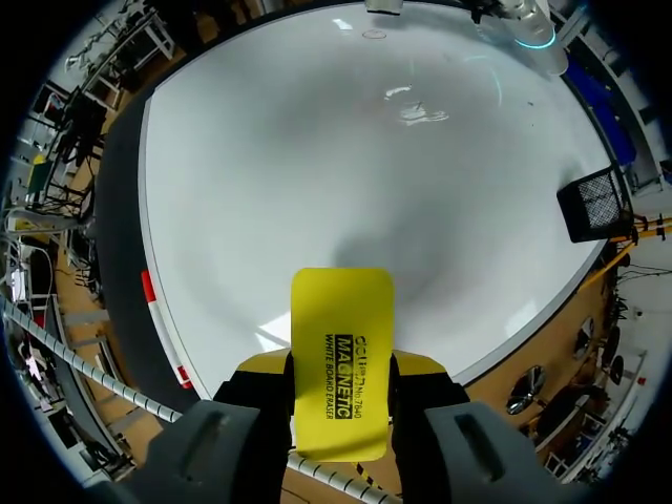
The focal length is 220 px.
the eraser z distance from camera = 9.2 cm
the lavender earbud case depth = no lavender earbud case in this image
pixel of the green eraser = not in the image
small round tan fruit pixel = no small round tan fruit in view
